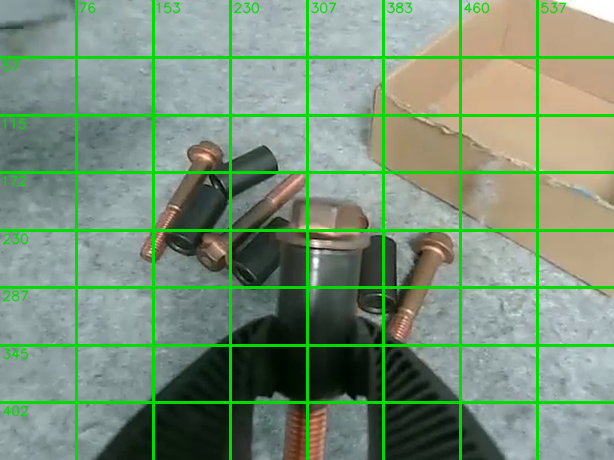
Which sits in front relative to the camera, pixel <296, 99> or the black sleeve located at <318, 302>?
The black sleeve located at <318, 302>.
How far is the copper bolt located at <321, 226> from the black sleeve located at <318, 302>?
About 0.7 inches.
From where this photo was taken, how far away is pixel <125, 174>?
About 11.3 inches.
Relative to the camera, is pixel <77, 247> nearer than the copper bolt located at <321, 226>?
No.
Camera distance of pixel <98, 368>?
About 8.6 inches.
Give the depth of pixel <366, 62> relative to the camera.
About 14.0 inches.
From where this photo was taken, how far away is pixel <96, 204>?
About 10.8 inches.
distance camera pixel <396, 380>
About 4.0 inches.
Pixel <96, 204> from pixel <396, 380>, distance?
About 8.7 inches.
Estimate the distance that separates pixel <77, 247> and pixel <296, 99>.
About 6.3 inches.
